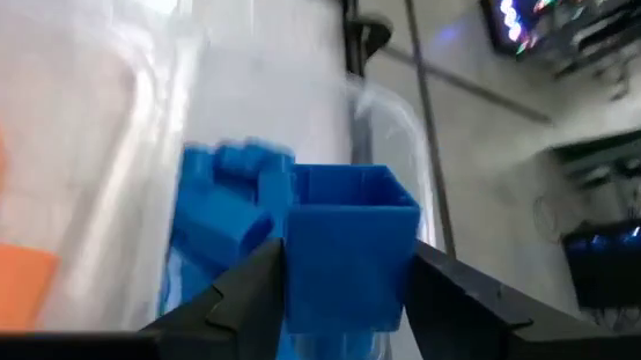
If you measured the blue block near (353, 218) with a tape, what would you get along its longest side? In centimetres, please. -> 4.9 centimeters
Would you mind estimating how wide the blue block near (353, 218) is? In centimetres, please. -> 3.1 centimeters
